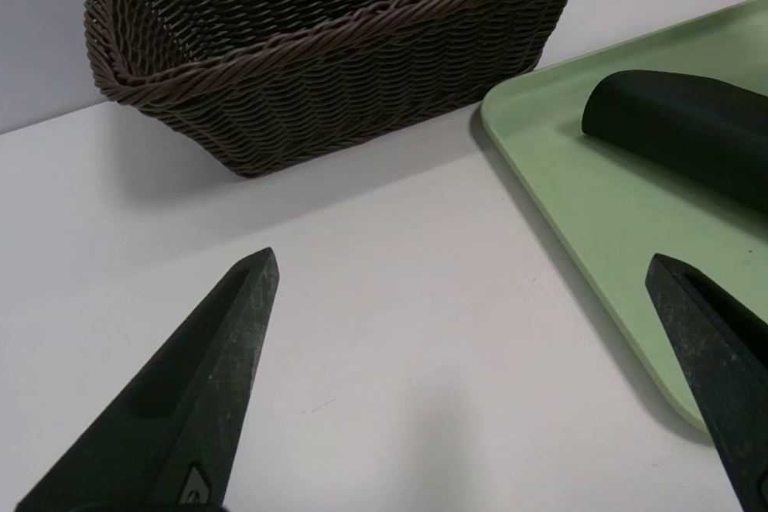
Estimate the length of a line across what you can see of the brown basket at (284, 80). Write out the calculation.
Actual size ≈ 23.6 cm
Edge pixels: (99, 88), (489, 88)
Size in pixels = 489 - 99 = 390 px
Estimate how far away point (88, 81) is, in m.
0.414
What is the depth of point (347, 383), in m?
0.250
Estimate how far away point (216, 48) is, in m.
0.403
